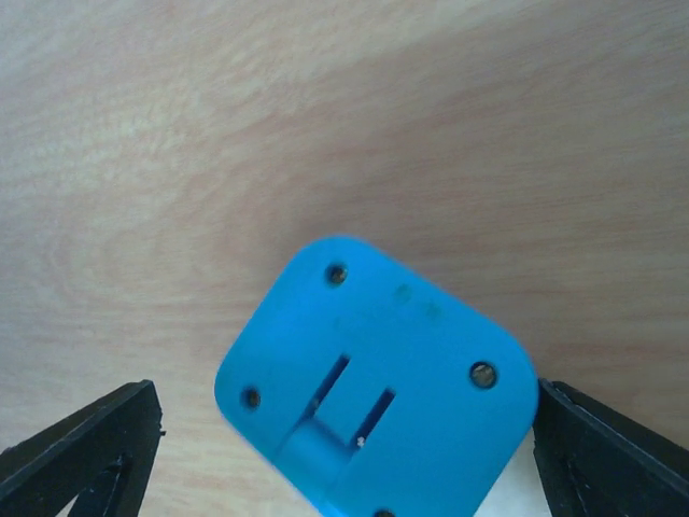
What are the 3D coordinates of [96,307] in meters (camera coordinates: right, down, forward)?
(-0.102, 0.022, 0.175)

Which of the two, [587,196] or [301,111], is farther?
[301,111]

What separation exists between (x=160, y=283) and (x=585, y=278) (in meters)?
0.137

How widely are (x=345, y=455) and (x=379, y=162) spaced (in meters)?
0.073

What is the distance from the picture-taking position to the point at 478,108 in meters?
0.104

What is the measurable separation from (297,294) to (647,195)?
0.077 m

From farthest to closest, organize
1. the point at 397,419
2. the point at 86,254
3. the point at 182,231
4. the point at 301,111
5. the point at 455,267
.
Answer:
the point at 86,254 → the point at 182,231 → the point at 301,111 → the point at 455,267 → the point at 397,419

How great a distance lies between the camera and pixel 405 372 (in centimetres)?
8.1

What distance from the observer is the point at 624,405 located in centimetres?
9.0

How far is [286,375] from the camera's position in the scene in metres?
0.088

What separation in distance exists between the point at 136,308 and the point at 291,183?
84mm

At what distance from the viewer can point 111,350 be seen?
0.171 m

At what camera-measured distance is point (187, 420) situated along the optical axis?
151 mm

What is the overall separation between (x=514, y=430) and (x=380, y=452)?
0.025 m

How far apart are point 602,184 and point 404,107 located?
51mm

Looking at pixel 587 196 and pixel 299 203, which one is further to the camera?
pixel 299 203

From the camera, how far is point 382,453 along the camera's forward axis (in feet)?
0.257

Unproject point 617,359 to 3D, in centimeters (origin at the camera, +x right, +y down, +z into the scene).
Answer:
(6.0, 2.3, 9.1)

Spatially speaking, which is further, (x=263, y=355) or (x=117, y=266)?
(x=117, y=266)

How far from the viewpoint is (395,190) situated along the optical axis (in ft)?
0.374

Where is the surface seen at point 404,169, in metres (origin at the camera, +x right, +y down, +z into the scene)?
(0.017, -0.023, 0.113)

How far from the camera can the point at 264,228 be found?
0.134m

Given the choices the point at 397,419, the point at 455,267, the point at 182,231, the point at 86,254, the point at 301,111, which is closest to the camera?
the point at 397,419
